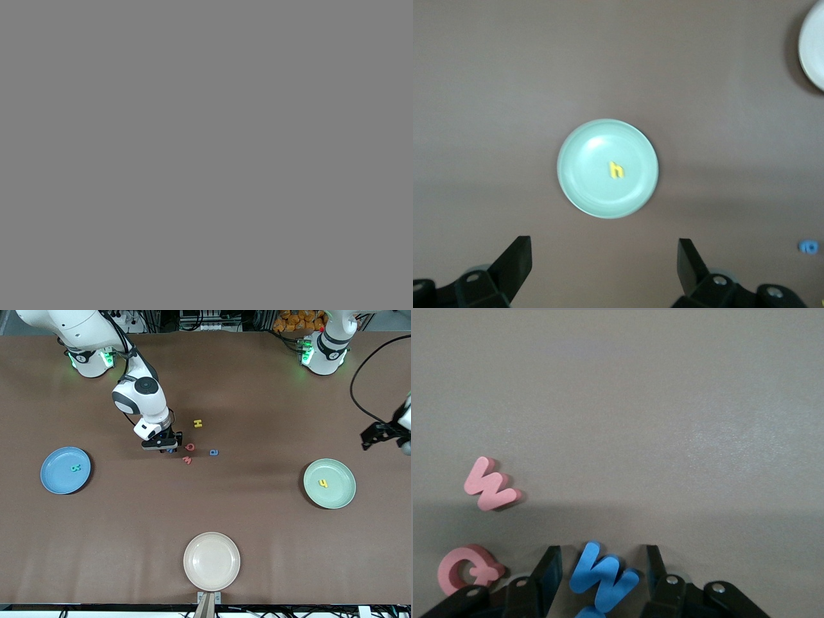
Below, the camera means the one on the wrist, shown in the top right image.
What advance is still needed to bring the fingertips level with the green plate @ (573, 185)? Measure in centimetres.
36 cm.
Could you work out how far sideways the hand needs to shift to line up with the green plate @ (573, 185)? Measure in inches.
Left 3 in.
